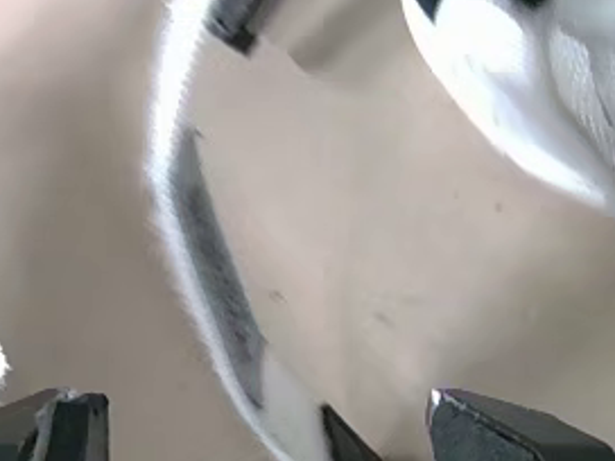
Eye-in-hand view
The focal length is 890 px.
* **the spot at 451,441-the spot at 328,364 closer to camera:** the spot at 451,441
* **est. distance the spot at 328,364 to the spot at 26,407:** 8.5 cm
* **distance from camera to the spot at 451,423:** 10.2 cm
* **the spot at 516,199 to the spot at 509,50 straight line:** 3.0 cm
* **the spot at 451,441 to the spot at 451,423 straight line:** 0.2 cm
* **camera proximity the spot at 26,407 vs the spot at 516,199:** the spot at 26,407
* **closer to viewer the spot at 509,50 vs the spot at 378,55:** the spot at 509,50
